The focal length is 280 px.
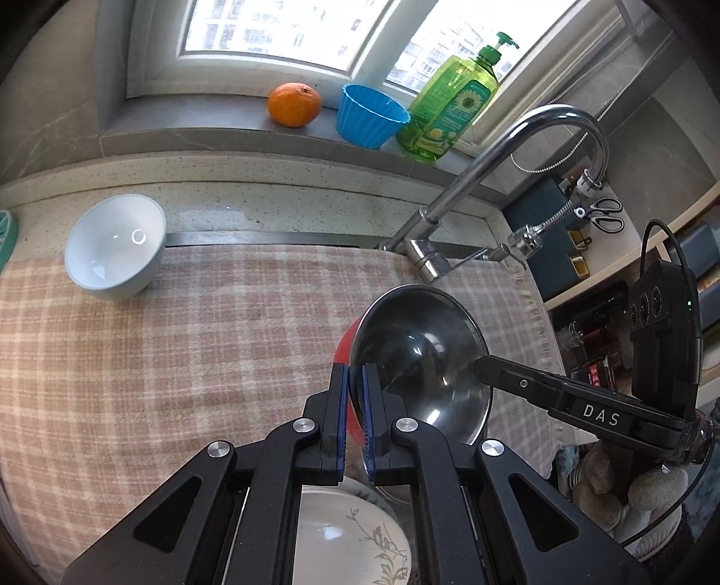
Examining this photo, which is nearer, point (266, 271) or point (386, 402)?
point (386, 402)

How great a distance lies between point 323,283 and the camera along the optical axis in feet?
1.015

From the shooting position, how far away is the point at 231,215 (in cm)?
33.1

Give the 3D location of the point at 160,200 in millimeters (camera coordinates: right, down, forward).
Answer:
(-266, -135, 292)

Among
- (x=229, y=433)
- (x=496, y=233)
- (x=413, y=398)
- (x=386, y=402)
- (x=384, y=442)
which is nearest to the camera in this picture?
(x=384, y=442)

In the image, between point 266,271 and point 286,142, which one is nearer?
point 266,271

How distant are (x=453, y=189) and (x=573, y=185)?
426mm

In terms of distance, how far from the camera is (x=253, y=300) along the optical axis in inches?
10.43

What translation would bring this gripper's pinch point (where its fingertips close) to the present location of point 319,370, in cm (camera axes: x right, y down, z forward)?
(-3.4, 3.5, 13.2)

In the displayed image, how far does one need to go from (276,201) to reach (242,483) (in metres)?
0.375

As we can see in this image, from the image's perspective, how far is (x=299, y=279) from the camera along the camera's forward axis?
30.0 cm

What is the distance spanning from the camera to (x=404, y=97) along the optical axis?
0.444 m

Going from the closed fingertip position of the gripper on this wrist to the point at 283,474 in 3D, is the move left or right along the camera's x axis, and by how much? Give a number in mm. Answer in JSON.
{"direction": "left", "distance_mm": 18}

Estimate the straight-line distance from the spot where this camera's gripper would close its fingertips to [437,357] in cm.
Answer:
8.3

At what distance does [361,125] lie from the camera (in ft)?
1.093

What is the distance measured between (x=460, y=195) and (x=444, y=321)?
180 mm

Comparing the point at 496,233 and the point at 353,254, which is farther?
the point at 496,233

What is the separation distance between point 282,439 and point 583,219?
2.275 feet

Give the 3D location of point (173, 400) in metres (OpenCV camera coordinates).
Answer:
(-0.157, 0.088, 0.191)

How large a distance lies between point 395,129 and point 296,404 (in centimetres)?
37.5

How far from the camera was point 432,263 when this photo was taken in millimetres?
345

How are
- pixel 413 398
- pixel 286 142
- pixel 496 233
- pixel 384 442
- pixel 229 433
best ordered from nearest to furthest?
1. pixel 384 442
2. pixel 413 398
3. pixel 229 433
4. pixel 286 142
5. pixel 496 233

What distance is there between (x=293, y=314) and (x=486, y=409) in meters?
0.200

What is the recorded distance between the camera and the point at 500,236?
58.4 centimetres

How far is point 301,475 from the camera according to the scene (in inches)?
2.59

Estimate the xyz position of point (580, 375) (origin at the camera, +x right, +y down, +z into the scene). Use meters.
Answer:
(0.496, 0.168, 0.443)

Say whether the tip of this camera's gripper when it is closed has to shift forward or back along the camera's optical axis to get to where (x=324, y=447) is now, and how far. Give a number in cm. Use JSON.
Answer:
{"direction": "back", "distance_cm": 5.8}
